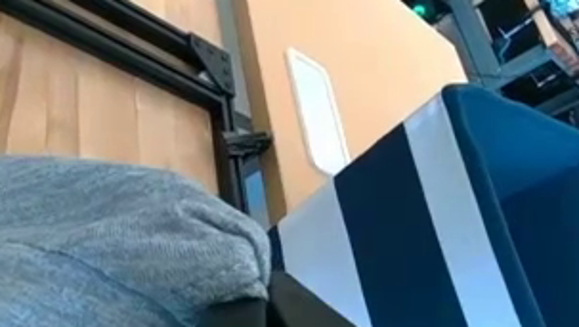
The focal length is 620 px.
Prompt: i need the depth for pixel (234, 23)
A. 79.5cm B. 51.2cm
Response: A.

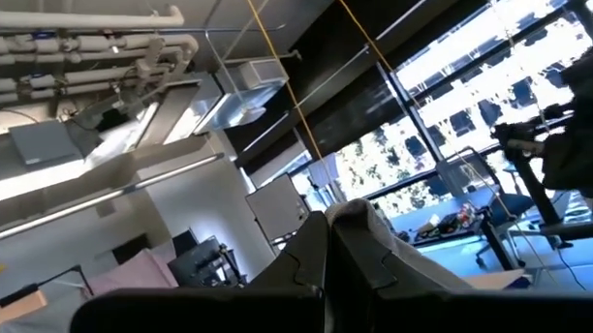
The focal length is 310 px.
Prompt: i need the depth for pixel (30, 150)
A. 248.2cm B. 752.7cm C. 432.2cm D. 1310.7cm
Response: A.

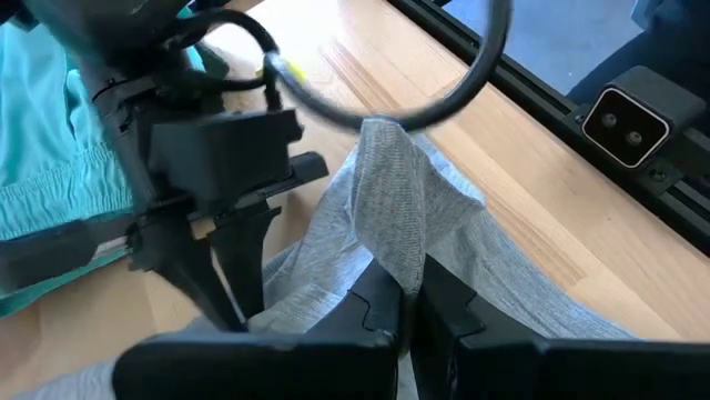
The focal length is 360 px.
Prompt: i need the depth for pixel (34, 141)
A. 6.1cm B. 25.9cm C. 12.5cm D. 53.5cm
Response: B.

